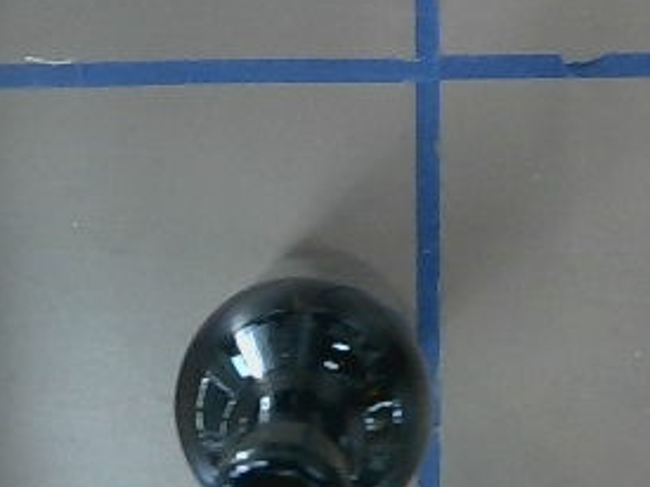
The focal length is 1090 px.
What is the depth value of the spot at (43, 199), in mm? Maybe 455 mm.
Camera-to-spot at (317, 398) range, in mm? 273 mm.
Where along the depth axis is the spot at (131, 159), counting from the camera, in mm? Approximately 452 mm.
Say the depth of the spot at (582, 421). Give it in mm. Somewhere near 452 mm.
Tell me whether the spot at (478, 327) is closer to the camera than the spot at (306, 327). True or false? False
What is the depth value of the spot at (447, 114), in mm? 444 mm from the camera.
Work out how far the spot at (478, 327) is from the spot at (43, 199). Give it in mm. About 187 mm.
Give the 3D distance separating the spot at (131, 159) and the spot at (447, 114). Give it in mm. Around 131 mm.
